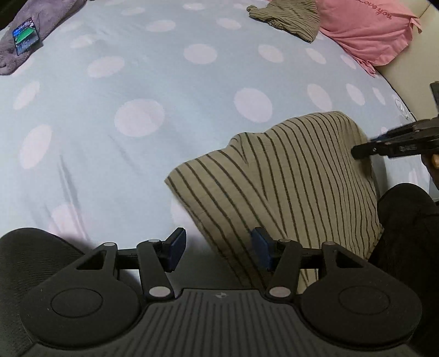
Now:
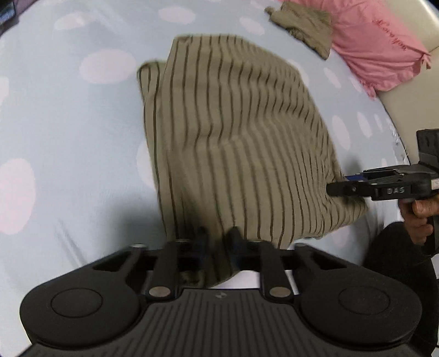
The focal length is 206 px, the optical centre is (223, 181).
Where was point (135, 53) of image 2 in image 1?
[125, 57]
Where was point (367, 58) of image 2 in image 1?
[357, 35]
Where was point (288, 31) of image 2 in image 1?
[268, 23]
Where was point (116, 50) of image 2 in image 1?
[112, 56]
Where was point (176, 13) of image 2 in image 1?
[161, 24]
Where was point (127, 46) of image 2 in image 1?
[120, 52]
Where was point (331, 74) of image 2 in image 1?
[315, 53]
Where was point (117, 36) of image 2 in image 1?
[114, 47]
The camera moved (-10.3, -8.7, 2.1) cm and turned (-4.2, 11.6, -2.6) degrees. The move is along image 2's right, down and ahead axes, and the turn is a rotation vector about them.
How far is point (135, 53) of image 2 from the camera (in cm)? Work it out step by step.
Same point in image 1: (125, 57)
Lens distortion: too large to triangulate
Estimated depth ≈ 21.0 cm
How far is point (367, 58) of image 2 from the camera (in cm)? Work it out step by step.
Same point in image 1: (357, 35)
Lens distortion: too large to triangulate
Estimated depth ≈ 44.1 cm
